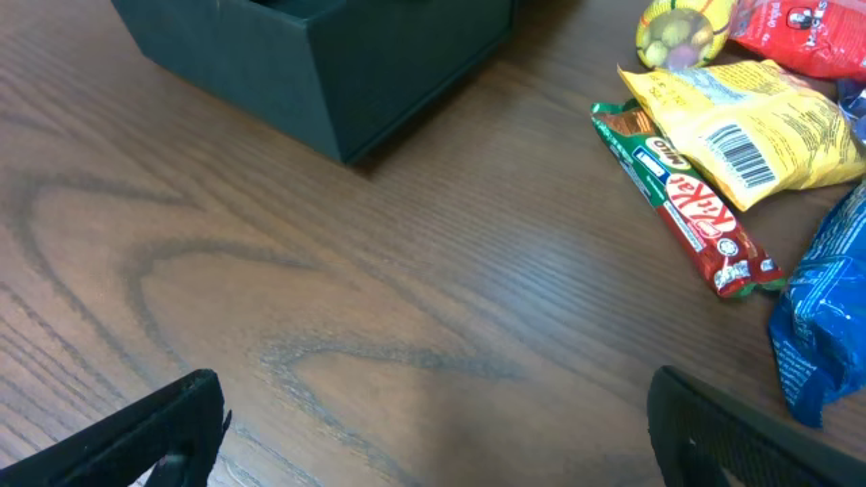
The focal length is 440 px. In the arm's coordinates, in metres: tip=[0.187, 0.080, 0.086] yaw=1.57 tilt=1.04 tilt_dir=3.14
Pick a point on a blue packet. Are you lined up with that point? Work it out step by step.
Blue packet: pixel (819, 315)
Going straight down, the gripper lands at: (427, 469)
Offset right in the picture ≈ 0.154 m
Offset up in the picture ≈ 0.050 m
Picture right, in the arm's axes = (cos(yaw), sin(yaw)) = (cos(1.57), sin(1.57)) = (0.001, 1.000)
Picture up, in the arm's axes = (-sin(yaw), cos(yaw)) = (-1.000, 0.001)
Move = offset right × picture right + offset up × picture up = 0.154 × (0.001, 1.000) + 0.050 × (-1.000, 0.001) = (-0.050, 0.154) m
Goal = tip + move = (0.187, 0.080) + (-0.050, 0.154) = (0.137, 0.234) m
Length of the move = √((-0.050)² + 0.154²) = 0.162 m
Lined up (within 0.02 m)? 0.162 ≥ 0.02, so no
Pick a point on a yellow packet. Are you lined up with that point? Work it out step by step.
Yellow packet: pixel (755, 127)
Going straight down, the gripper lands at: (427, 469)
Offset right in the picture ≈ 0.169 m
Offset up in the picture ≈ 0.154 m
Picture right, in the arm's axes = (cos(yaw), sin(yaw)) = (cos(1.57), sin(1.57)) = (0.001, 1.000)
Picture up, in the arm's axes = (-sin(yaw), cos(yaw)) = (-1.000, 0.001)
Move = offset right × picture right + offset up × picture up = 0.169 × (0.001, 1.000) + 0.154 × (-1.000, 0.001) = (-0.154, 0.169) m
Goal = tip + move = (0.187, 0.080) + (-0.154, 0.169) = (0.033, 0.249) m
Length of the move = √((-0.154)² + 0.169²) = 0.229 m
Lined up (within 0.02 m)? 0.229 ≥ 0.02, so no
